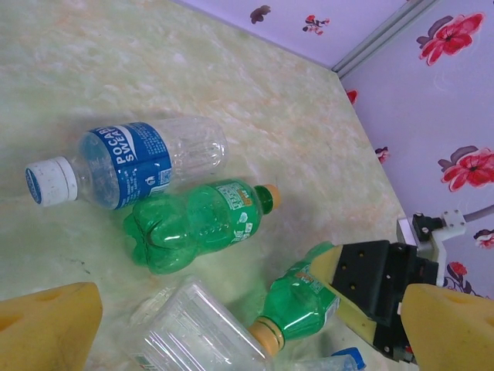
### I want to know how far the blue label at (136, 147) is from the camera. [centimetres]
22.0 centimetres

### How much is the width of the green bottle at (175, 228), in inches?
2.2 inches

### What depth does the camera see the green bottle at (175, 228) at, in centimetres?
22.3 centimetres

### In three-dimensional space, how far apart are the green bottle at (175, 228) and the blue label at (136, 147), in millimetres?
66 millimetres

